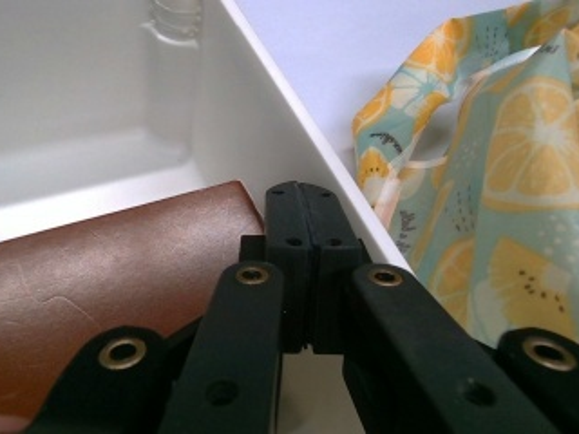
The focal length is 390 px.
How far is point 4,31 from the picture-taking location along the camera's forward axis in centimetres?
12.6

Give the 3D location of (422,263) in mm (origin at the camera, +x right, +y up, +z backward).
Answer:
(49, -17, -149)

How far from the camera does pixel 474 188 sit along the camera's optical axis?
5.25 inches

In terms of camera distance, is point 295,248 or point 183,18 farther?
point 183,18

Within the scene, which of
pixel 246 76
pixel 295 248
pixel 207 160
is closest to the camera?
pixel 295 248

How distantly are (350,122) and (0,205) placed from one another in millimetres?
178

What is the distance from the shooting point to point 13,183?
0.160m

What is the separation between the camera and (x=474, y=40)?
217mm

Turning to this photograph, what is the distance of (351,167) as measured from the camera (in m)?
0.211

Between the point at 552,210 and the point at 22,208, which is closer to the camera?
the point at 552,210

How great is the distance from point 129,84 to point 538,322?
16.7 cm

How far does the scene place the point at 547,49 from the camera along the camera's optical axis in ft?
0.437

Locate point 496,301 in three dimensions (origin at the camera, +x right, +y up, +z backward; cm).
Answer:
(6.0, -2.5, -11.7)

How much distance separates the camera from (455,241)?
0.137m

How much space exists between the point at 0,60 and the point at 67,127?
1.46 inches

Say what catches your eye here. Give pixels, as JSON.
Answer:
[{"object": "brown pouch", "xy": [42, 306]}]

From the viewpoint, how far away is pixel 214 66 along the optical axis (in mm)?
140

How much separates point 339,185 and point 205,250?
0.125 feet
